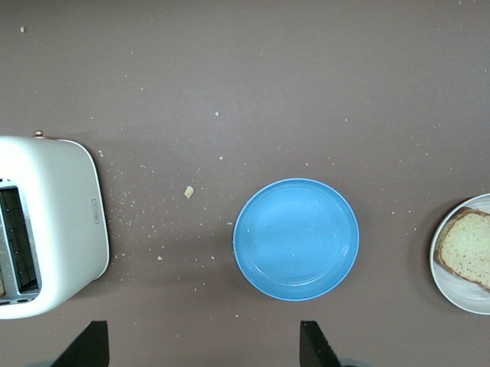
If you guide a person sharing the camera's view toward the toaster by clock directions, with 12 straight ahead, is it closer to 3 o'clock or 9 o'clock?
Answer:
9 o'clock
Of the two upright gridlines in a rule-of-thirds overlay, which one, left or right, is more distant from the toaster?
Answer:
right
